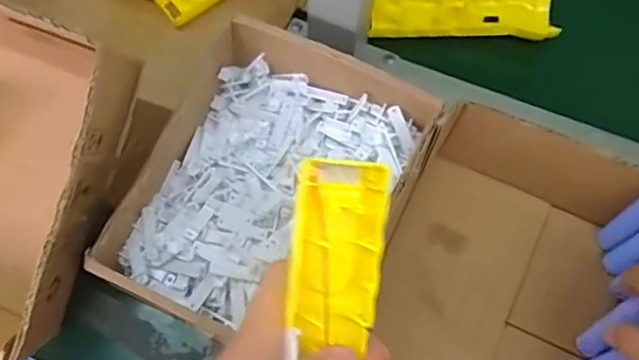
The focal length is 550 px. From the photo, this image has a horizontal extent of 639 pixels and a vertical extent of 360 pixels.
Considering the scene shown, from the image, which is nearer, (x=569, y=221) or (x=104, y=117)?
(x=104, y=117)

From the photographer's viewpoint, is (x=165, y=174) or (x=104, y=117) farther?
(x=165, y=174)

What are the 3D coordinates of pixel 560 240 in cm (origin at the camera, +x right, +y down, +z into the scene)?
(17.9, 4.6, 41.9)

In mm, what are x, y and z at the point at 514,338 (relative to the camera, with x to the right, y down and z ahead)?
(138, 113, 391)

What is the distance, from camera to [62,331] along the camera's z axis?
0.391 metres

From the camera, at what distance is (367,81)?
1.327 ft

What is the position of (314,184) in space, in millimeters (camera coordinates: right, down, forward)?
(-2, 3, 251)

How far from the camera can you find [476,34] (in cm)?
48.7

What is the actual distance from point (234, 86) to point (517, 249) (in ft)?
0.818

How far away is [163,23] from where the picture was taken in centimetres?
48.2

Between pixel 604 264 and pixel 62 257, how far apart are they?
0.381m

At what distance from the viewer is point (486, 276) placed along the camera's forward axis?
0.408 meters

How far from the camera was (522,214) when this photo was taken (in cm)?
42.4

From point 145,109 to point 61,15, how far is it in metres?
0.133

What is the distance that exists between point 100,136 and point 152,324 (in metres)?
0.144

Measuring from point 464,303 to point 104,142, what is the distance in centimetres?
27.5

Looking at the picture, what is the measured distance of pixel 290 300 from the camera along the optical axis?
24.9 cm

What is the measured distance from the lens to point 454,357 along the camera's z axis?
391 millimetres

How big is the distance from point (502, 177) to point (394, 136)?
93 mm

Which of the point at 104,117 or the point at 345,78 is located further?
the point at 345,78

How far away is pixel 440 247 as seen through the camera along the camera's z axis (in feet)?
1.372
